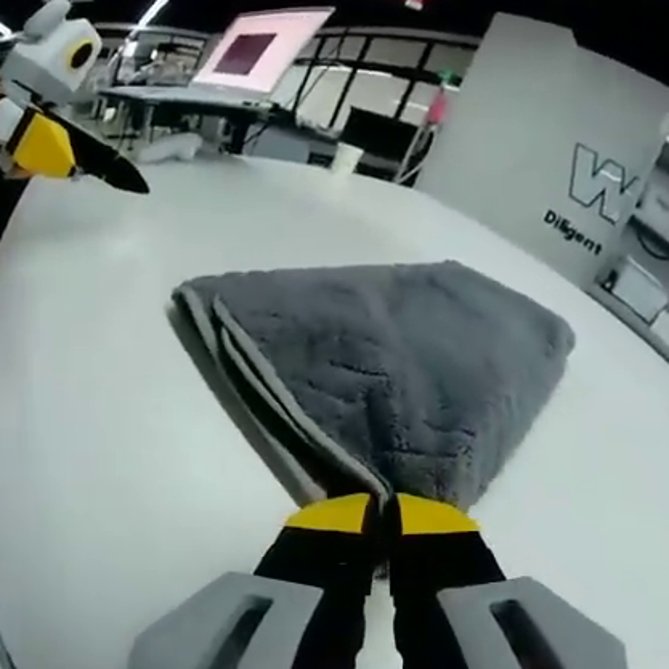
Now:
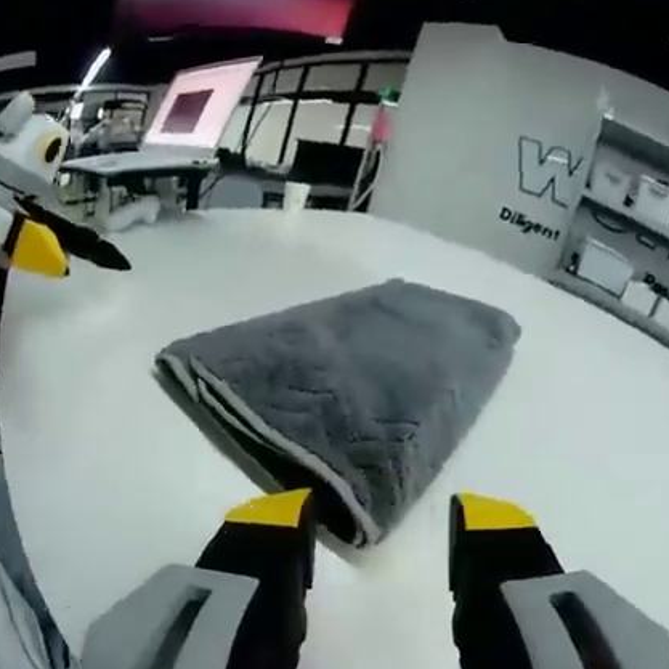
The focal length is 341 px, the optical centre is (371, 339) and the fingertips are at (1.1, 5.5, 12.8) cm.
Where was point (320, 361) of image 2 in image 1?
[372, 333]
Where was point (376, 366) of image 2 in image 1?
[429, 354]
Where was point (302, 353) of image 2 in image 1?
[351, 320]
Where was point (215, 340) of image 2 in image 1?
[247, 284]
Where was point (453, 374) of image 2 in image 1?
[509, 379]
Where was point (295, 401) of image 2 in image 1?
[339, 382]
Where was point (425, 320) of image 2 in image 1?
[482, 309]
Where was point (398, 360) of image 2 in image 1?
[452, 350]
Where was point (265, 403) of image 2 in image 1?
[300, 377]
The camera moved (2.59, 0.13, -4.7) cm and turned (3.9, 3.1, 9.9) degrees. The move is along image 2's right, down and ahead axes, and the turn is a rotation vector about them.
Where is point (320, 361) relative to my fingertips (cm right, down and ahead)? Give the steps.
Match in image 1: (372, 333)
Lens distortion: small
With the camera's turn undone = (372, 333) rotated by (-3.9, -3.1, -9.9) degrees = (355, 358)
Shift in x = 355 - 320 = 35 px
Pixels from centre = 355 - 371 = -16 px
Depth = (focal length * move right - pixels from centre * move ahead) / shift = (341 * 2.59 - (-16) * (-4.7)) / 35 = (883.19 - 75.2) / 35 = 807.99 / 35 = 23.1 cm
Right of the camera = (x - centre x) * depth / focal length = (320 - 371) * 23.1 / 341 = -3.5 cm
Down from the camera = (y - centre y) * depth / focal length = (361 - 339) * 23.1 / 341 = 1.5 cm
Offset = (right, down, depth) - fingertips = (-3.5, 1.5, 23.1) - (1.1, 5.5, 12.8) = (-4.6, -4.0, 10.3) cm
Would the fingertips close on that exact spot? no
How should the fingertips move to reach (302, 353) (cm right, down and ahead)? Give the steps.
Match in image 1: (351, 320)
Lens distortion: small
With the camera's turn undone = (351, 320) rotated by (-3.9, -3.1, -9.9) degrees = (332, 348)
Shift in x = 332 - 302 = 30 px
Pixels from centre = 332 - 371 = -39 px
Depth = (focal length * move right - pixels from centre * move ahead) / shift = (341 * 2.59 - (-39) * (-4.7)) / 30 = (883.19 - 183.3) / 30 = 699.89 / 30 = 23.3 cm
Right of the camera = (x - centre x) * depth / focal length = (302 - 371) * 23.3 / 341 = -4.7 cm
Down from the camera = (y - centre y) * depth / focal length = (353 - 339) * 23.3 / 341 = 1.0 cm
Offset = (right, down, depth) - fingertips = (-4.7, 1.0, 23.3) - (1.1, 5.5, 12.8) = (-5.8, -4.5, 10.5) cm
Would the fingertips close on that exact spot? no
